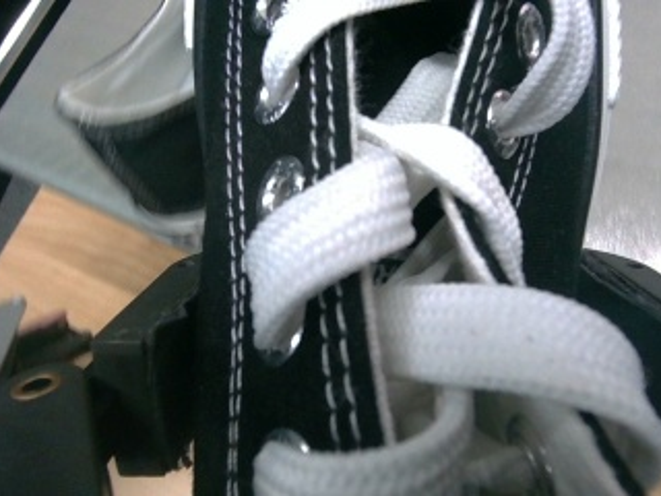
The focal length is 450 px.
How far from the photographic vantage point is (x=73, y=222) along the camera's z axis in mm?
496

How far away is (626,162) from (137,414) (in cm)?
38.6

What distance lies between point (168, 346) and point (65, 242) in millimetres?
492

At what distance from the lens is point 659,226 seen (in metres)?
0.32

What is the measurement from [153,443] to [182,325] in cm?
1.8

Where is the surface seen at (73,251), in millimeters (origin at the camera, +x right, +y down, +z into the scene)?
(-266, 3, 484)

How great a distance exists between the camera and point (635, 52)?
0.35 m

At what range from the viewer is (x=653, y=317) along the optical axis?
2.65 inches

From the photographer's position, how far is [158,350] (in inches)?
2.66

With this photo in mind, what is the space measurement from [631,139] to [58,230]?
0.56m

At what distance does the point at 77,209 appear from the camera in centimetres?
49.9

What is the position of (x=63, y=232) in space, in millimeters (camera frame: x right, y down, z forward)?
(-283, -17, 496)

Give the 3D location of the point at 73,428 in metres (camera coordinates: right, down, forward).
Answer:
(-0.030, 0.022, 0.056)

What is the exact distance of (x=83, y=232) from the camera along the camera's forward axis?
1.598 feet

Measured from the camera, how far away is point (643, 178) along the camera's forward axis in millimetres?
329

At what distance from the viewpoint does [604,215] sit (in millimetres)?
332
